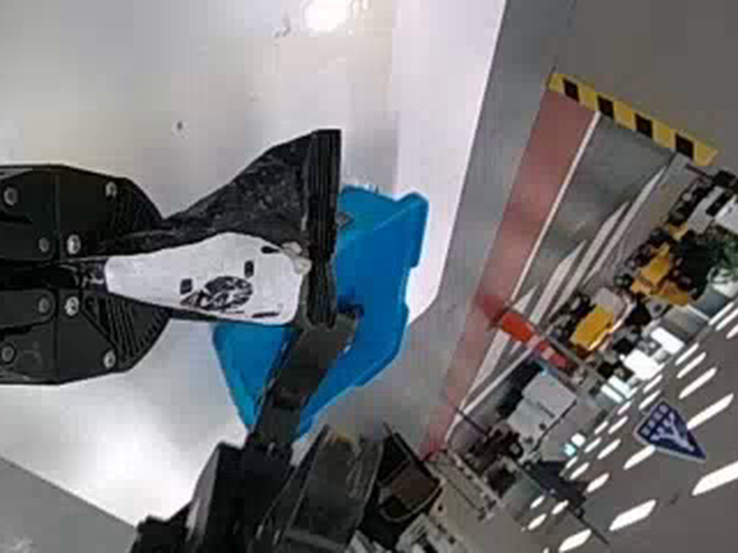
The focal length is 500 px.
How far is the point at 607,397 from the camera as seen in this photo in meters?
7.137

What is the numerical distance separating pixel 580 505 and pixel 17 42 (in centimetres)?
805.6

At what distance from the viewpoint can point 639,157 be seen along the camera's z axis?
191.64 inches

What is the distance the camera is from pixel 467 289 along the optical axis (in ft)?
12.447

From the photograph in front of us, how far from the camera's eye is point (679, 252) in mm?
7500

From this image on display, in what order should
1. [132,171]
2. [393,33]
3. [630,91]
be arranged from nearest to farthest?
[132,171]
[393,33]
[630,91]

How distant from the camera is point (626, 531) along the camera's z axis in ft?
18.929

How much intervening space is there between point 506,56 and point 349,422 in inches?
107.68

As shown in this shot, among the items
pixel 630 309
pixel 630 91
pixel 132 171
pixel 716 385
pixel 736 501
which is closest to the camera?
pixel 132 171

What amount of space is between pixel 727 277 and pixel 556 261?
3.774m

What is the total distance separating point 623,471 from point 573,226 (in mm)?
4069

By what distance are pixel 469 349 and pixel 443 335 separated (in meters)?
1.029

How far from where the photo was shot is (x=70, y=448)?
0.434 metres

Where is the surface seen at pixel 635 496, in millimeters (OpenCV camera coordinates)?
(3162, 2634, 6199)

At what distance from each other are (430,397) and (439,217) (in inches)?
185.88

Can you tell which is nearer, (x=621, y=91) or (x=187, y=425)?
(x=187, y=425)

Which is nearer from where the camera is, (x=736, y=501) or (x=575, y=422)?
(x=736, y=501)

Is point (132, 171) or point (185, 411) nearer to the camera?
point (132, 171)

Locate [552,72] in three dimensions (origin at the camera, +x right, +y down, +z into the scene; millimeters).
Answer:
(878, -987, 2471)

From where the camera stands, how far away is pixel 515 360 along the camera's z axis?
7.153m

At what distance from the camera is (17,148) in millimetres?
257

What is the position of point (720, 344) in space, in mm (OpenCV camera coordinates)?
(4642, 903, 6971)

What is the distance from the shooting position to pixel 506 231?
11.826ft
